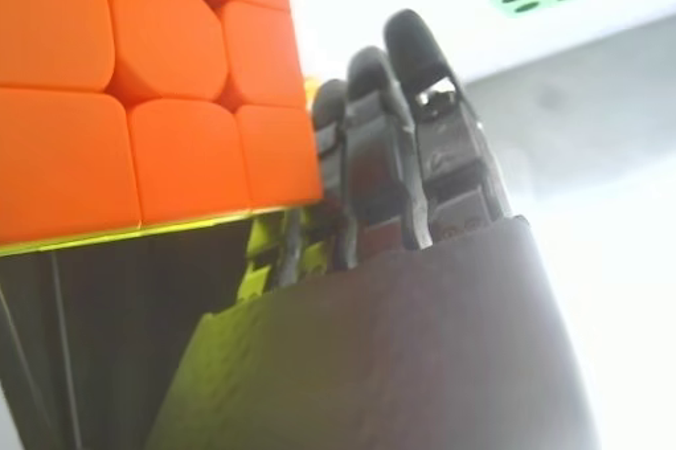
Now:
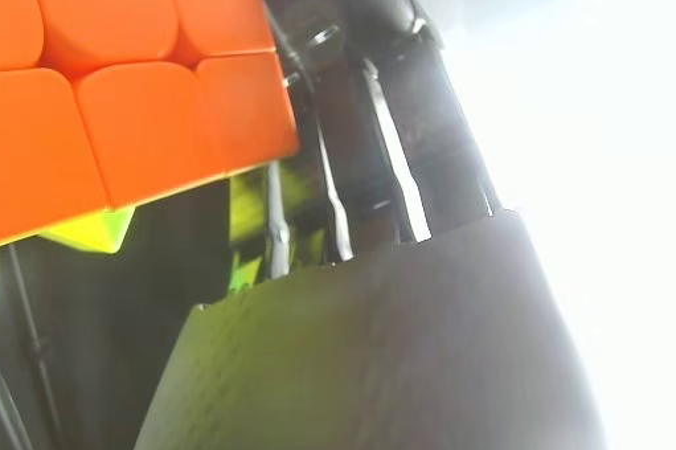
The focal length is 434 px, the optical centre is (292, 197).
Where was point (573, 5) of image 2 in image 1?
[650, 192]
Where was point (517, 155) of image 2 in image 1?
[601, 321]
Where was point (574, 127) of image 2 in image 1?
[658, 302]
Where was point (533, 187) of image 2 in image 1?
[619, 354]
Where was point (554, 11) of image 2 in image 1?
[632, 194]
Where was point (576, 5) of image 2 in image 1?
[653, 192]
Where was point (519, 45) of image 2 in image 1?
[597, 220]
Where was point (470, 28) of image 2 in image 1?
[547, 199]
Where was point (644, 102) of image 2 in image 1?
out of view
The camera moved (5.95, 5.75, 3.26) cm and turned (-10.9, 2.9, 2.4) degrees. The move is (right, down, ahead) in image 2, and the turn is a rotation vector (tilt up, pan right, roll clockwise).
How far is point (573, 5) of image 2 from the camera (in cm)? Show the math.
In image 1: (650, 192)
Lens distortion: small
With the camera's turn undone = (650, 192) rotated by (10.9, -2.9, -2.4) degrees = (620, 96)
Parallax in y = 96 − 5 = 91 px
Pixels from centre = 96 − 197 = -101 px
Depth = (focal length × move down − pixels from centre × move ahead) / parallax = (434 × 5.75 − (-101) × 3.26) / 91 = (2495.5 − (-329.26)) / 91 = 2824.76 / 91 = 31.0 cm
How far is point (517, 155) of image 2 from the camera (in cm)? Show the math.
In image 1: (601, 321)
Lens distortion: small
With the camera's turn undone = (601, 321) rotated by (10.9, -2.9, -2.4) degrees = (563, 221)
Parallax in y = 221 − 155 = 66 px
Pixels from centre = 221 − 197 = 24 px
Depth = (focal length × move down − pixels from centre × move ahead) / parallax = (434 × 5.75 − 24 × 3.26) / 66 = (2495.5 − 78.24) / 66 = 2417.26 / 66 = 36.6 cm
